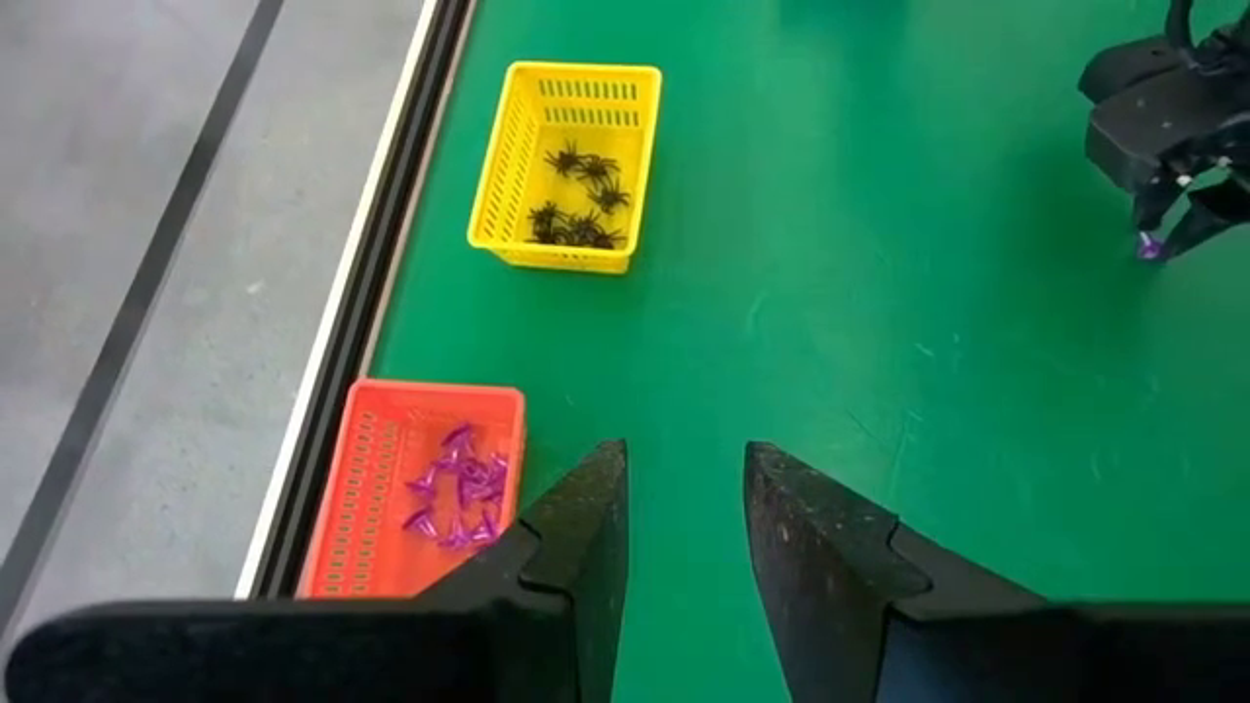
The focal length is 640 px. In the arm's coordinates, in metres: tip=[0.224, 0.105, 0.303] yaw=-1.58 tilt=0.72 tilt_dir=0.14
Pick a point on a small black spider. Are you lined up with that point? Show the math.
Small black spider: at (596, 166)
Where the gripper would land if it went straight down: (710, 560)
Error right in the picture ≈ -0.075 m
Error up in the picture ≈ 0.289 m
Picture right, in the arm's axes = (cos(yaw), sin(yaw)) = (cos(-1.58), sin(-1.58)) = (-0.009, -1.000)
Picture up, in the arm's axes = (-sin(yaw), cos(yaw)) = (1.000, -0.009)
Move = error right * picture right + error up * picture up = -0.075 * (-0.009, -1.000) + 0.289 * (1.000, -0.009) = (0.290, 0.072) m
New position = tip + move = (0.224, 0.105) + (0.290, 0.072) = (0.514, 0.177) m
Distance to move = sqrt(0.290^2 + 0.072^2) = 0.299 m
Lined up (within 0.02 m)? 0.299 >= 0.02, so no
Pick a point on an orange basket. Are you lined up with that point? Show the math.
Orange basket: at (375, 559)
Where the gripper would land if it went straight down: (710, 560)
Error right in the picture ≈ -0.215 m
Error up in the picture ≈ 0.001 m
Picture right, in the arm's axes = (cos(yaw), sin(yaw)) = (cos(-1.58), sin(-1.58)) = (-0.009, -1.000)
Picture up, in the arm's axes = (-sin(yaw), cos(yaw)) = (1.000, -0.009)
Move = error right * picture right + error up * picture up = -0.215 * (-0.009, -1.000) + 0.001 * (1.000, -0.009) = (0.003, 0.215) m
New position = tip + move = (0.224, 0.105) + (0.003, 0.215) = (0.227, 0.320) m
Distance to move = sqrt(0.003^2 + 0.215^2) = 0.215 m
Lined up (within 0.02 m)? 0.215 >= 0.02, so no
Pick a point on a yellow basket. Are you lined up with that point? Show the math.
Yellow basket: at (583, 104)
Where the gripper would land if it went straight down: (710, 560)
Error right in the picture ≈ -0.082 m
Error up in the picture ≈ 0.330 m
Picture right, in the arm's axes = (cos(yaw), sin(yaw)) = (cos(-1.58), sin(-1.58)) = (-0.009, -1.000)
Picture up, in the arm's axes = (-sin(yaw), cos(yaw)) = (1.000, -0.009)
Move = error right * picture right + error up * picture up = -0.082 * (-0.009, -1.000) + 0.330 * (1.000, -0.009) = (0.331, 0.079) m
New position = tip + move = (0.224, 0.105) + (0.331, 0.079) = (0.555, 0.184) m
Distance to move = sqrt(0.331^2 + 0.079^2) = 0.340 m
Lined up (within 0.02 m)? 0.340 >= 0.02, so no
